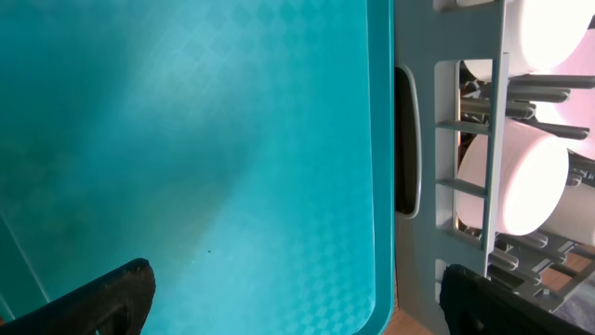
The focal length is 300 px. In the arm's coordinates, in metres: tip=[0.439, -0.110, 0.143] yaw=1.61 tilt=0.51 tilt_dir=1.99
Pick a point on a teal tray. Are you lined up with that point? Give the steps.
Teal tray: pixel (197, 140)
Where the gripper would land: (204, 166)
Error right in the picture ~ -0.003 m
Error up in the picture ~ 0.019 m
Picture right, in the arm's axes = (cos(yaw), sin(yaw)) = (cos(1.61), sin(1.61)) = (-0.039, 0.999)
Picture up, in the arm's axes = (-sin(yaw), cos(yaw)) = (-0.999, -0.039)
Move = error right * picture right + error up * picture up = -0.003 * (-0.039, 0.999) + 0.019 * (-0.999, -0.039) = (-0.019, -0.004) m
New position = tip + move = (0.439, -0.110) + (-0.019, -0.004) = (0.420, -0.114) m
Length of the move = sqrt((-0.019)**2 + (-0.004)**2) = 0.019 m
Lined up (within 0.02 m)? 0.019 < 0.02, so yes
